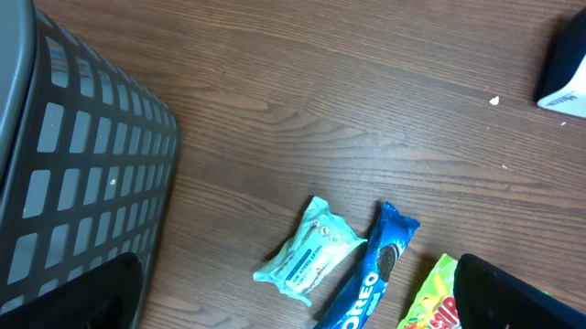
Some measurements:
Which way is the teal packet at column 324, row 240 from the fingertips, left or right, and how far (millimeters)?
right by 36

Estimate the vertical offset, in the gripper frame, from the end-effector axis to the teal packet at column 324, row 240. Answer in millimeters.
down by 166

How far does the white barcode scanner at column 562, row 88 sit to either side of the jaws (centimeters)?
right by 29.5

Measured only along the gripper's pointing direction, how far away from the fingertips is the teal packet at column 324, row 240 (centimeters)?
21.0

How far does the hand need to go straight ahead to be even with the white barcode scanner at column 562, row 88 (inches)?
10.2

